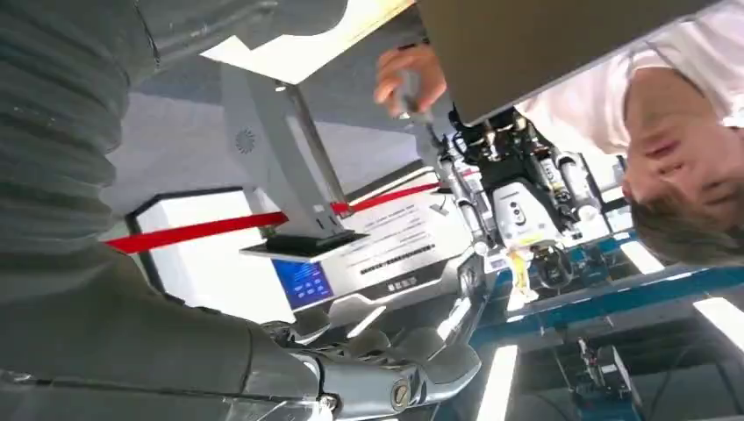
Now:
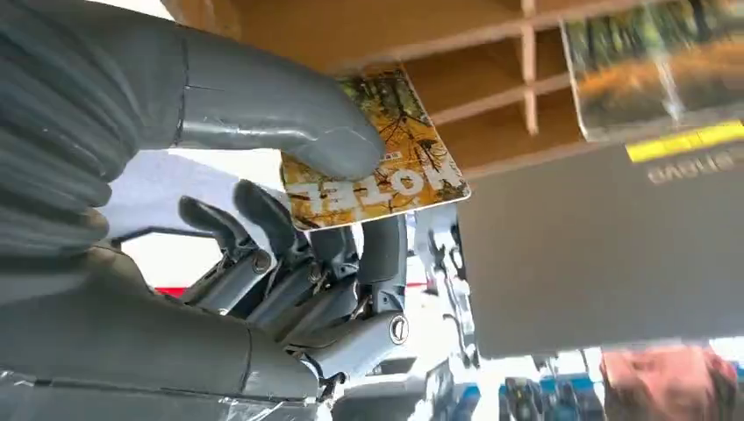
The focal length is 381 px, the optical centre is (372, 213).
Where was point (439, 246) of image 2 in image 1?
[442, 140]
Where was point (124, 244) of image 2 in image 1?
[138, 217]
